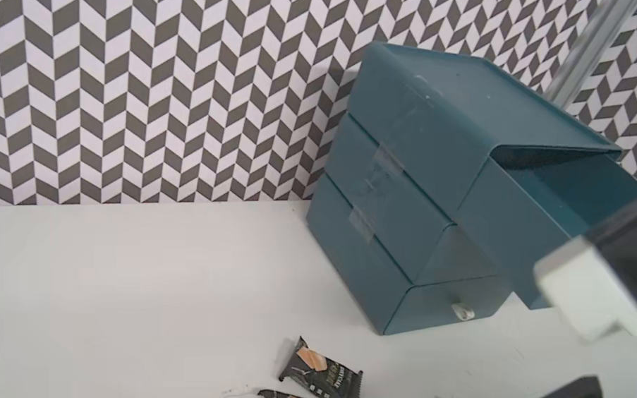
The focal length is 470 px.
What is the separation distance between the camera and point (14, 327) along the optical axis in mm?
385

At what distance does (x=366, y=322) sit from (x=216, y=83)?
0.319 m

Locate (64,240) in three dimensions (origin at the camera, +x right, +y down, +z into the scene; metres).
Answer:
(-0.291, 0.044, 0.502)

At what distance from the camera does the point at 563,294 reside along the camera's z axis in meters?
0.195

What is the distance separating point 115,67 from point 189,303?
252 mm

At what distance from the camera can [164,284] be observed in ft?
1.660

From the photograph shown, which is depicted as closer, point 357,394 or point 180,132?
point 357,394

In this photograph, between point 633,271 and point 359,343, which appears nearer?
point 633,271

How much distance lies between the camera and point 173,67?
54.0 cm

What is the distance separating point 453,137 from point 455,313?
0.721 feet

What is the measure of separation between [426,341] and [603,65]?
0.554m

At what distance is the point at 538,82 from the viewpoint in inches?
34.91

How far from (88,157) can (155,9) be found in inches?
6.72

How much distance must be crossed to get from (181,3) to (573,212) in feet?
1.519

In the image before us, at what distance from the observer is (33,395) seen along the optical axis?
1.115ft

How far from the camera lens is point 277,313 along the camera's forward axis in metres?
0.532

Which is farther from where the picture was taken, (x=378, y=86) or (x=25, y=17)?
(x=378, y=86)

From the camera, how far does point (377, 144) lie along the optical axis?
555 mm

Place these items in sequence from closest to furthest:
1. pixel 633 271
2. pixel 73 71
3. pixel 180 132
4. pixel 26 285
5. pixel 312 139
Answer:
pixel 633 271
pixel 26 285
pixel 73 71
pixel 180 132
pixel 312 139

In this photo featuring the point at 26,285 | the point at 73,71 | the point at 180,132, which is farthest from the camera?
the point at 180,132

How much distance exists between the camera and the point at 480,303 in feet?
2.015

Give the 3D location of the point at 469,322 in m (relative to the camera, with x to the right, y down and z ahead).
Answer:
(0.187, 0.152, 0.644)

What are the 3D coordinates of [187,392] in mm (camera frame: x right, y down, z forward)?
(-118, 167, 404)
